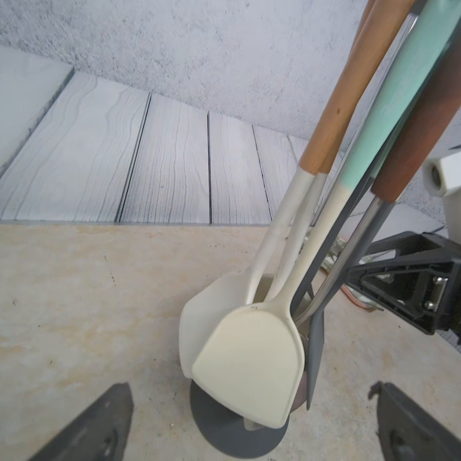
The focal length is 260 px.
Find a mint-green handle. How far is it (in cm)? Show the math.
Location: (424, 45)
Endpoints: (384, 80), (414, 97)
Size in the image = sqrt((414 - 384)^2 + (97 - 80)^2) = 34 px
Actual size ≈ 1.9 cm
Distance = focal length * actual size / size in the image = 260 * 1.9 / 34 = 14.5 cm
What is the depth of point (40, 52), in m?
0.381
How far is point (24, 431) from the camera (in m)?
0.243
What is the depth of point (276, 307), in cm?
23.5
